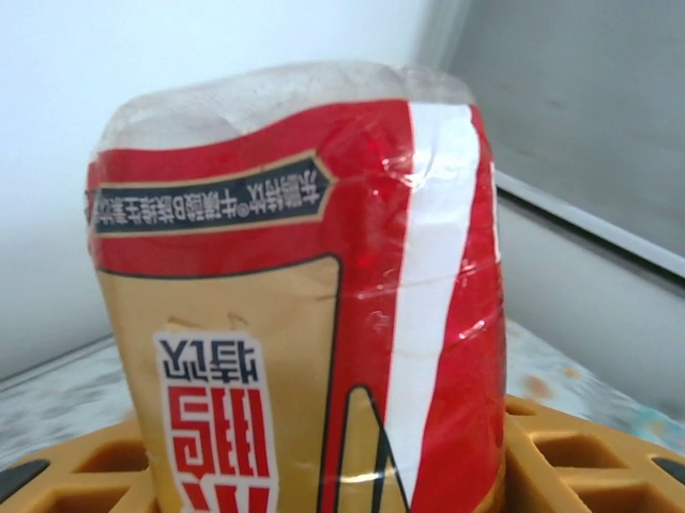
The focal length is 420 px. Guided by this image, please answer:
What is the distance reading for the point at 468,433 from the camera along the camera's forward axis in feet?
0.182

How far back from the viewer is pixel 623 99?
67.8 cm

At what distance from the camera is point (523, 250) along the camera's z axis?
2.912 feet

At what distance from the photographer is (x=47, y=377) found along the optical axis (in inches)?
20.81

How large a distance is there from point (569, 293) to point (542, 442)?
2.930ft

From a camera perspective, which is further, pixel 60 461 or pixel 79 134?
pixel 79 134

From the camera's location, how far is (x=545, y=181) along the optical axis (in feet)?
2.629

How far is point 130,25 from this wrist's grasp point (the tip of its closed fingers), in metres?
0.503

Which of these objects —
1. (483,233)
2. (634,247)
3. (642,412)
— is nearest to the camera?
(483,233)

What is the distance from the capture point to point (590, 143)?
2.391 feet

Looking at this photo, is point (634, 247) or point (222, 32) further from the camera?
point (634, 247)

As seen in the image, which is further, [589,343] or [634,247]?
[589,343]

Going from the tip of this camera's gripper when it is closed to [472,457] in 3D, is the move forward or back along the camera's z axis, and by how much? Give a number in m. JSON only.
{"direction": "back", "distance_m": 0.037}

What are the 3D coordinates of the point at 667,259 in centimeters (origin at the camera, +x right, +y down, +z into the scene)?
(55.2, 0.4, 69.9)

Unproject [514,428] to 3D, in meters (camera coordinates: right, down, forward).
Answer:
(0.030, 0.029, 0.071)

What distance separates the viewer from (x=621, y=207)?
728mm

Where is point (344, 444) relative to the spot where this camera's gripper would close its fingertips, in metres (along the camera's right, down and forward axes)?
(-0.001, -0.012, -0.042)

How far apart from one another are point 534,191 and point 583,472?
848 millimetres

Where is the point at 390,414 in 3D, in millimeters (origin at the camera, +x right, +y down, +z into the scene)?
(6, 19, 52)

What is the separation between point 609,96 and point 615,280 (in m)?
0.331

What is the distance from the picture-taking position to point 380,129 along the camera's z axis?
0.053m

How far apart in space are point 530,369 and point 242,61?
2.165 feet

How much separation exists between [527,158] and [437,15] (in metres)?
0.327

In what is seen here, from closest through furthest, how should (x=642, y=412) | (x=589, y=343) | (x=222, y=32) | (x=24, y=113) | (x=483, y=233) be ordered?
(x=483, y=233) → (x=24, y=113) → (x=222, y=32) → (x=642, y=412) → (x=589, y=343)

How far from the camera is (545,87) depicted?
749 mm

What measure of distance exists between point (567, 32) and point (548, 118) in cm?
13.8

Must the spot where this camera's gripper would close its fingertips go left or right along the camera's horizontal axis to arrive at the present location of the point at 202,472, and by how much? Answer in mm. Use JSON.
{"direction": "left", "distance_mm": 19}
